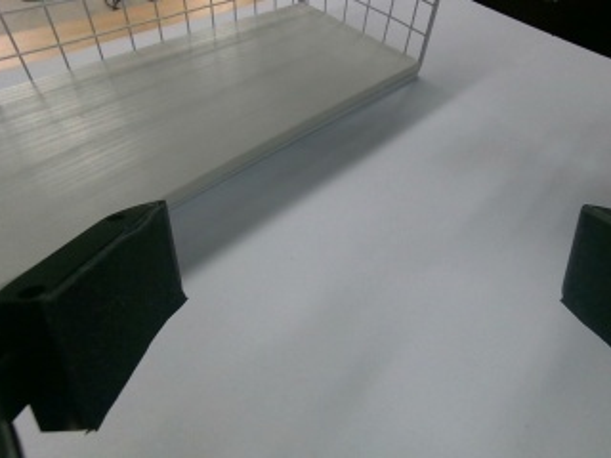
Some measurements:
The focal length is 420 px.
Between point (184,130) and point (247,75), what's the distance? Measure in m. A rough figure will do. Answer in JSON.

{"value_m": 0.08}

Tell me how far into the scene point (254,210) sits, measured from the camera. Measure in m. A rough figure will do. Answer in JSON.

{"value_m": 0.26}

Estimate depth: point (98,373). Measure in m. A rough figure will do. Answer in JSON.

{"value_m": 0.07}

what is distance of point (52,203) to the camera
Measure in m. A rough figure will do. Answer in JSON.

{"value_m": 0.23}

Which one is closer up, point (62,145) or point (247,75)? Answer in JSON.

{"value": "point (62,145)"}

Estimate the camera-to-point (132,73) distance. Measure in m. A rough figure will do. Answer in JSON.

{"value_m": 0.32}

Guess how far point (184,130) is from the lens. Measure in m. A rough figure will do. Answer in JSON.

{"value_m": 0.28}

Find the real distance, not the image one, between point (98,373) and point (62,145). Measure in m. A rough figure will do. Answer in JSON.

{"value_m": 0.23}

